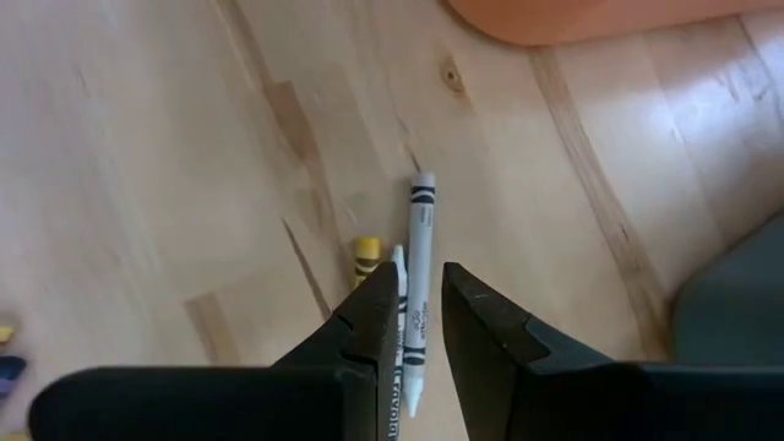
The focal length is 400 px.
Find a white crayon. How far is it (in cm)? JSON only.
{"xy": [423, 184], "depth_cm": 15.1}
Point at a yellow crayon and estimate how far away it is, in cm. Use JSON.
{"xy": [369, 244], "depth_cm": 14.7}
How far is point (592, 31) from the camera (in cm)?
14.9
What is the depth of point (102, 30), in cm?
14.2
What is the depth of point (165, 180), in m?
0.143
